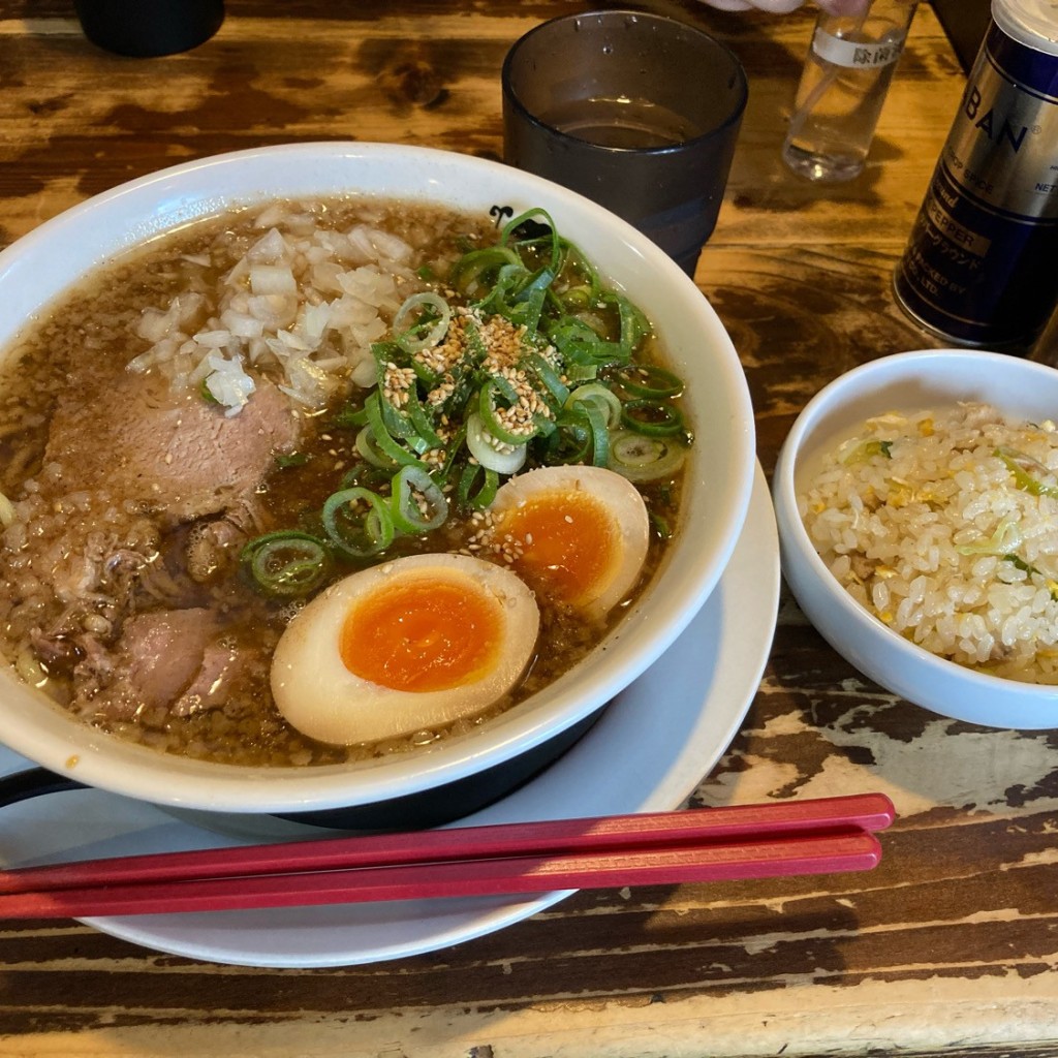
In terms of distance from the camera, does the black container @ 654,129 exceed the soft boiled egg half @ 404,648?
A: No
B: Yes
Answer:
B: Yes
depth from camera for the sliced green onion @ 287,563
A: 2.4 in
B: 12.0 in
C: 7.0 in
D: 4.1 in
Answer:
B: 12.0 in
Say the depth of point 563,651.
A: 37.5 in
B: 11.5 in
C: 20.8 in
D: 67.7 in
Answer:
B: 11.5 in
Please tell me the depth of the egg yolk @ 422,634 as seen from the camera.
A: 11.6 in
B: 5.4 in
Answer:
A: 11.6 in
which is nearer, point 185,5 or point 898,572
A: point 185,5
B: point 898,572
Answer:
B: point 898,572
